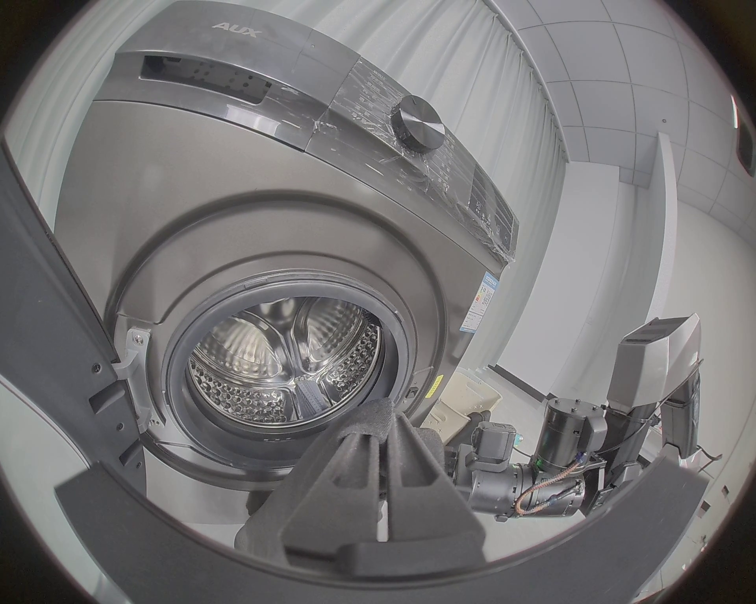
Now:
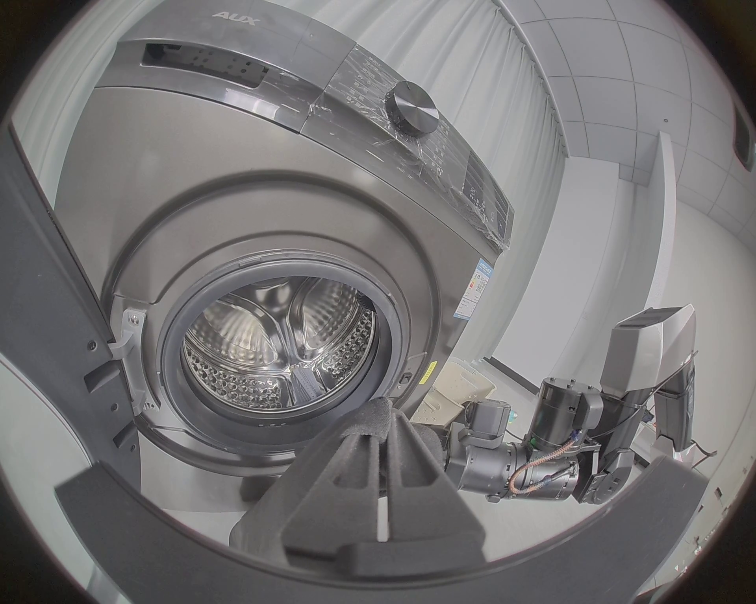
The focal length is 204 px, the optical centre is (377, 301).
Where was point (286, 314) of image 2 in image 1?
[290, 327]
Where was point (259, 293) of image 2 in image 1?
[263, 306]
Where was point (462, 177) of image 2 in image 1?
[468, 192]
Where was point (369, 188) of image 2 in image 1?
[374, 205]
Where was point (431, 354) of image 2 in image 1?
[437, 368]
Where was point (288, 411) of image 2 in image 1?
[293, 425]
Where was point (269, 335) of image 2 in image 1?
[274, 347]
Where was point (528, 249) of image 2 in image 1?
[531, 256]
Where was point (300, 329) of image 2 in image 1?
[304, 341]
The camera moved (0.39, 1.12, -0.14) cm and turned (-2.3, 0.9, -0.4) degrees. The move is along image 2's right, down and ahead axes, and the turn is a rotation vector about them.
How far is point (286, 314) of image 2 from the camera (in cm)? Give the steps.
Same point in image 1: (290, 327)
Lens distortion: small
Without the rotation = (290, 327) rotated by (2.3, -0.9, 0.4) degrees = (286, 318)
Disparity in y = 318 − 314 = 4 px, too small to triangulate
Estimated depth ≈ 49.9 cm
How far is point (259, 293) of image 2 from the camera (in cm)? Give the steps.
Same point in image 1: (263, 306)
Lens distortion: too large to triangulate
Estimated depth ≈ 44.3 cm
